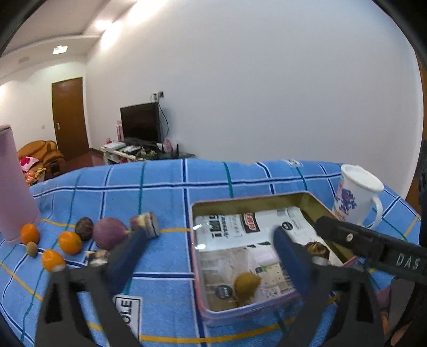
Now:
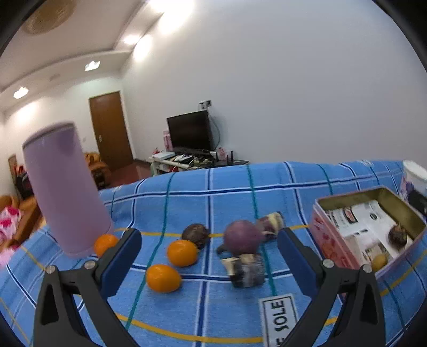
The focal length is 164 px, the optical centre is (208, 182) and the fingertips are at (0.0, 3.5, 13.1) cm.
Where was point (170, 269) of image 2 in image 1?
[58, 255]
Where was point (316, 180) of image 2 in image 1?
[213, 180]
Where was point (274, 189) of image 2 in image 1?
[162, 188]
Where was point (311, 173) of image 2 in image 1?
[208, 172]
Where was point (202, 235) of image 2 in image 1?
[86, 228]
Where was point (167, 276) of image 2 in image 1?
[56, 260]
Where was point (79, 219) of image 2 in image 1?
[12, 210]
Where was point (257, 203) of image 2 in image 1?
[142, 201]
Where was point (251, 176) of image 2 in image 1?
[143, 173]
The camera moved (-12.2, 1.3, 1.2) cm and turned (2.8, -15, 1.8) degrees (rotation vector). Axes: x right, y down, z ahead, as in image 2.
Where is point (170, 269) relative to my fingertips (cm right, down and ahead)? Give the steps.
In image 1: (58, 255)
Lens distortion: too large to triangulate
Depth ≈ 16.6 cm
Right of the camera ≈ -4.5 cm
Down from the camera ≈ 10.1 cm
Offset = (right, down, depth) − fingertips = (-4.5, 10.1, 16.6) − (0.0, 3.5, 13.1) = (-4.5, 6.6, 3.5) cm
Between the fingers? no
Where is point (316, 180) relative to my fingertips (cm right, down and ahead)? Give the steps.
In image 1: (213, 180)
Lens distortion: too large to triangulate
Depth ≈ 26.3 cm
Right of the camera ≈ 20.5 cm
Down from the camera ≈ -0.4 cm
Offset = (right, down, depth) − fingertips = (20.5, -0.4, 26.3) − (0.0, 3.5, 13.1) = (20.5, -3.9, 13.2) cm
Between the fingers? no
